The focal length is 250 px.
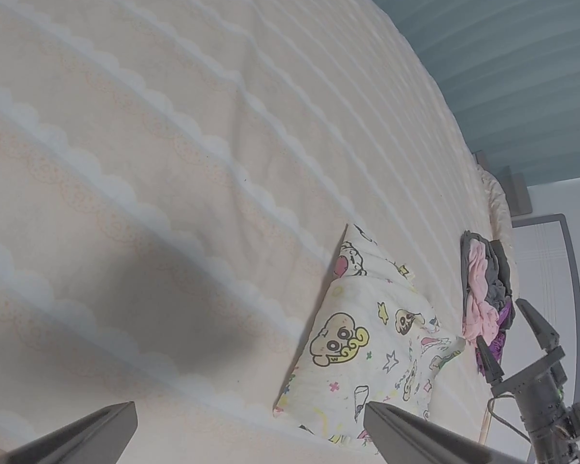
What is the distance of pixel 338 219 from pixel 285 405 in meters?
0.189

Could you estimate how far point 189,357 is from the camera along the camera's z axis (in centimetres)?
13.6

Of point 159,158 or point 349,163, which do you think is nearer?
point 159,158

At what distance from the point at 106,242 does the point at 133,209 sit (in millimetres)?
27

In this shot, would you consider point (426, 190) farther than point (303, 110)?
Yes

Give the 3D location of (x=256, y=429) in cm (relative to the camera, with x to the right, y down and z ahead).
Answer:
(-2.1, 14.8, 15.0)

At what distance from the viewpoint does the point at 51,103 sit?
0.116 meters

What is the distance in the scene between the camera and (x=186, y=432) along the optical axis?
11.9cm

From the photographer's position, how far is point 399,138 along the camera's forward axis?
1.509 feet

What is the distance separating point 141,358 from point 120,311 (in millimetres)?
31

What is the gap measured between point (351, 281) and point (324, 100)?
23.4cm

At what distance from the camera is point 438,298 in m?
0.440

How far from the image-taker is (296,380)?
171mm

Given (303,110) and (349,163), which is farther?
(349,163)

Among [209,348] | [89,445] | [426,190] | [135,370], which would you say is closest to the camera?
[89,445]

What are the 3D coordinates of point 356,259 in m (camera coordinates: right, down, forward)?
(0.062, 0.024, 0.234)

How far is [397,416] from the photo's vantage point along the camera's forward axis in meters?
0.068

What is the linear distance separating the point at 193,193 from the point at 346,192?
0.596 feet

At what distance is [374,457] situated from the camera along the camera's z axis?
0.240 m

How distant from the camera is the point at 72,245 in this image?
10.9 cm

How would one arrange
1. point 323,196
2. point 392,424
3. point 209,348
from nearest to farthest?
point 392,424, point 209,348, point 323,196

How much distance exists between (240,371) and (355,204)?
224 millimetres

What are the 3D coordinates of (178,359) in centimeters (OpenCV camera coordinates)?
(-6.8, 7.7, 13.1)
